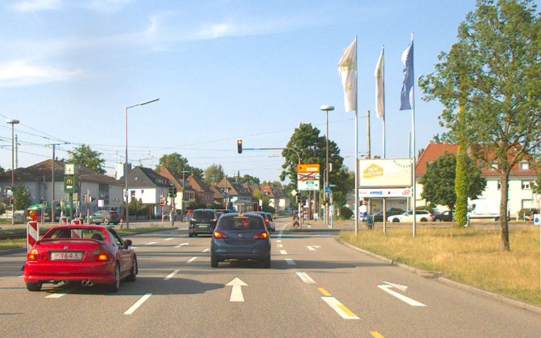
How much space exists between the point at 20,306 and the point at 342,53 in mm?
35316

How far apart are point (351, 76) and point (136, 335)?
3767cm

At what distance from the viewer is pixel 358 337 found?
9.60 meters

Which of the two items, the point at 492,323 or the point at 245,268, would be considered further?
the point at 245,268

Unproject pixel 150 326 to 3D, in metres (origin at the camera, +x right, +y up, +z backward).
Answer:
(-1.58, -1.99, -10.23)

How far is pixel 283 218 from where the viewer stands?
2402 inches

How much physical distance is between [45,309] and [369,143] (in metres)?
58.9

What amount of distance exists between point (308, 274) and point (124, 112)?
38059mm

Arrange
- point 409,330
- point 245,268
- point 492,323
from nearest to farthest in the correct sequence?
point 409,330
point 492,323
point 245,268

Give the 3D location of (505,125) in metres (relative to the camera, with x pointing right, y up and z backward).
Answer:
(8.31, 1.46, -28.46)

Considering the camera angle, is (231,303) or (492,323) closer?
(492,323)

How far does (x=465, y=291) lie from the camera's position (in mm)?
16161

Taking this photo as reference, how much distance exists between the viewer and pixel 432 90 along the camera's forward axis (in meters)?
31.3

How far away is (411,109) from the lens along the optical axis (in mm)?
45407

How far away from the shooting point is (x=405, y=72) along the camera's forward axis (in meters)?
45.6

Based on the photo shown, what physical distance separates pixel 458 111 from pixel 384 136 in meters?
15.9

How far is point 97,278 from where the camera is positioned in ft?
44.6

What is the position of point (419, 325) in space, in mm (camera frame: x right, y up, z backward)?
(2062, -2065, -10887)

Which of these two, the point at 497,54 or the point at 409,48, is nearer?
the point at 497,54

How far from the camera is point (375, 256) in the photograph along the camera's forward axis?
28578 mm

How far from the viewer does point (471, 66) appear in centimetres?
3008

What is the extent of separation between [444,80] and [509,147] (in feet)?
14.9

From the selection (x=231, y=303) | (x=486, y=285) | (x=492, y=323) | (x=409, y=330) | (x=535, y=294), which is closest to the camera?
(x=409, y=330)
